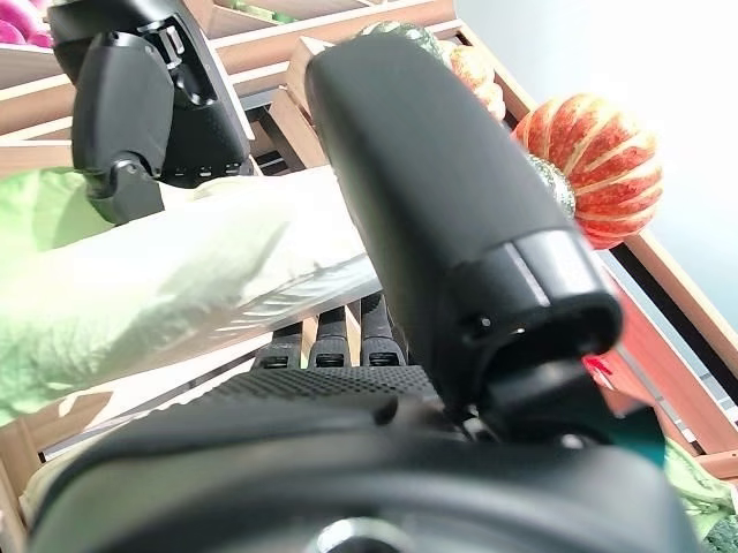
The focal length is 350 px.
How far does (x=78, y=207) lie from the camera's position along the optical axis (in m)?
0.19

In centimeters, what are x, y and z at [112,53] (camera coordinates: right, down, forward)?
(-12.0, -10.3, 16.6)

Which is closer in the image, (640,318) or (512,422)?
(512,422)

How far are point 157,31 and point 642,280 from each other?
75.9cm

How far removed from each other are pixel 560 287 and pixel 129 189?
0.20m

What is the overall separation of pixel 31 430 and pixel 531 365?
49.3cm

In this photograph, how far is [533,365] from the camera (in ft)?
0.20

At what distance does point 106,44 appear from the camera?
0.17 metres

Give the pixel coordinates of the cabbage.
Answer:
(173, 288)

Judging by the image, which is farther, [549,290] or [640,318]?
[640,318]

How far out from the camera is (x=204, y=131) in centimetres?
21.9

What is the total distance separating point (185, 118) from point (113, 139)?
54 millimetres

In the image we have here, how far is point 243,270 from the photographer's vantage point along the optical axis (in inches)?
5.13

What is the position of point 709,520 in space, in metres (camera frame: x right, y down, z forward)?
(0.346, 0.252, 0.340)

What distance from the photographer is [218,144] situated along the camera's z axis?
22.6cm

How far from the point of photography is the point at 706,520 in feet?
1.11

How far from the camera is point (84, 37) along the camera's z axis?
0.19 metres
